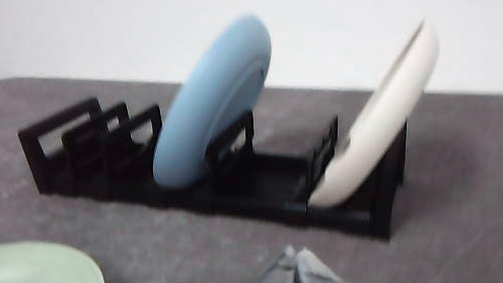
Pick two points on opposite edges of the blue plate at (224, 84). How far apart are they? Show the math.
True span ≈ 17.8 cm
Edge pixels: (156, 181), (266, 29)
Apparent span = √((266 - 156)² + (181 - 29)²) = 188 px
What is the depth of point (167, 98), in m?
0.80
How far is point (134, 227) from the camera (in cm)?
45.5
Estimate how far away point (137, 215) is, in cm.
47.4
